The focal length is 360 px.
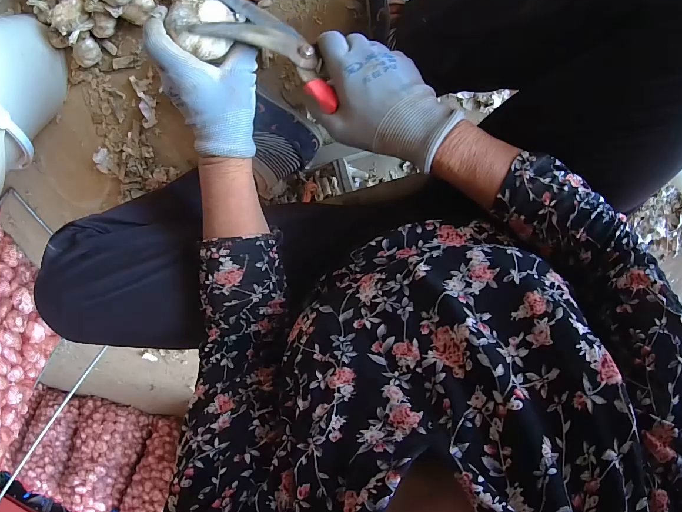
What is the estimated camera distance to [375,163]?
0.630 metres

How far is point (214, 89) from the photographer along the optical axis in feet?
0.836

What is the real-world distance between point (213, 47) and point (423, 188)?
28.5 cm

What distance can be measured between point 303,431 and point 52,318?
34.1 cm

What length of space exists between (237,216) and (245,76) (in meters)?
0.121

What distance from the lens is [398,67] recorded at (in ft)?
0.878

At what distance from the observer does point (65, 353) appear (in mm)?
1148

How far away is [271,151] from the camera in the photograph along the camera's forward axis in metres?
0.490

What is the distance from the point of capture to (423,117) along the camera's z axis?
260mm

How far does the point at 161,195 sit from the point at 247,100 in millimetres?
202

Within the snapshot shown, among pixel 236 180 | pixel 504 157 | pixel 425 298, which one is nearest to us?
pixel 425 298

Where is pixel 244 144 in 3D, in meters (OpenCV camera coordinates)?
(-0.081, -0.096, 0.294)

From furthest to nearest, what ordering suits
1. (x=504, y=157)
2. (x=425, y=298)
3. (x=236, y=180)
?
(x=236, y=180)
(x=504, y=157)
(x=425, y=298)

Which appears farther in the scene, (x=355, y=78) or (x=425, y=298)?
(x=355, y=78)

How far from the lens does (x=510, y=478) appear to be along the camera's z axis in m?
0.139

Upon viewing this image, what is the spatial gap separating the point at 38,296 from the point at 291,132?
0.413 meters

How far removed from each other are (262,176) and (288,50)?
0.249 m

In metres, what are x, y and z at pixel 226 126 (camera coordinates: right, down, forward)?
(-0.092, -0.108, 0.276)

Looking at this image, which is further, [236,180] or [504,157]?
[236,180]

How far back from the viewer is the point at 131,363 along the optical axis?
43.51 inches

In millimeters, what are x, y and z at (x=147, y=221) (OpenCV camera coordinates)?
(-215, -38, 362)

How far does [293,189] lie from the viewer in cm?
61.9

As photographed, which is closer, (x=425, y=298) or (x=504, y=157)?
(x=425, y=298)
